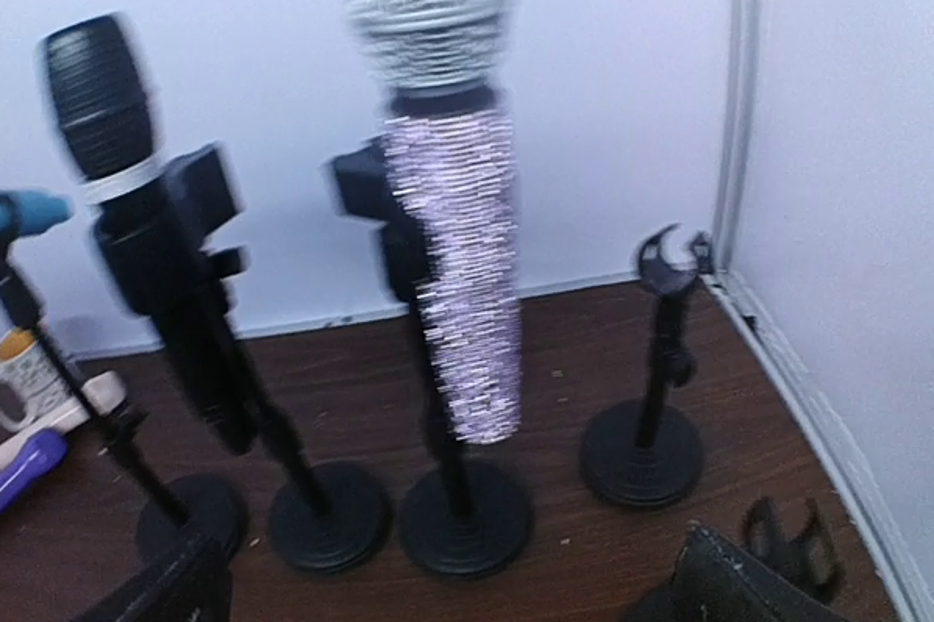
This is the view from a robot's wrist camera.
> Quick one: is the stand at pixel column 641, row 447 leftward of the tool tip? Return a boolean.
False
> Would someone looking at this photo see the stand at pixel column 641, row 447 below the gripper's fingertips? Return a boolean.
False.
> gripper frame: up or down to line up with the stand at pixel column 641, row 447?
Shift down.
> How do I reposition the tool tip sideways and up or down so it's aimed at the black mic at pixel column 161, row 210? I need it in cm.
Jog 11.7 centimetres left and 3.7 centimetres up.
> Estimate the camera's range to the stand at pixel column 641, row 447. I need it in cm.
It's 42.1 centimetres away.
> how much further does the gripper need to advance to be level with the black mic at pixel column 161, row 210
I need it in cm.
12.8 centimetres from the fingertips.
